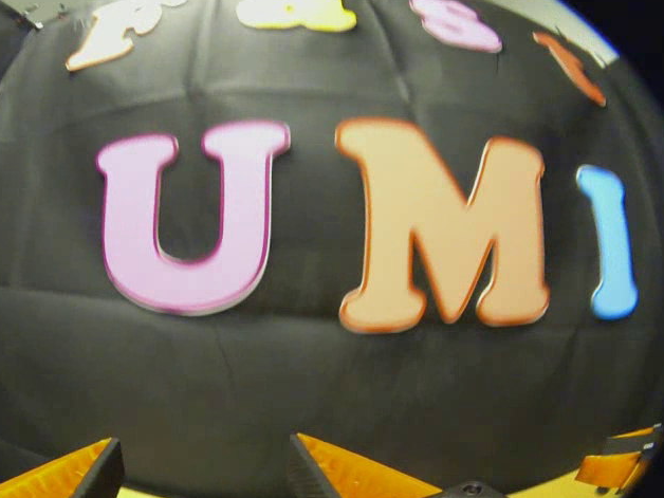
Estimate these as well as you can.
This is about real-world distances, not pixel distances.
- the point at [92, 258] to the point at [122, 170] straight line: 16 cm.
- the point at [92, 77] to the point at [409, 213] straight line: 65 cm.
- the point at [92, 77] compared to the point at [92, 258], nearer: The point at [92, 258].
- depth at the point at [424, 229]: 43 cm.
- estimated 3D distance, the point at [424, 229] to the point at [15, 392]: 71 cm.
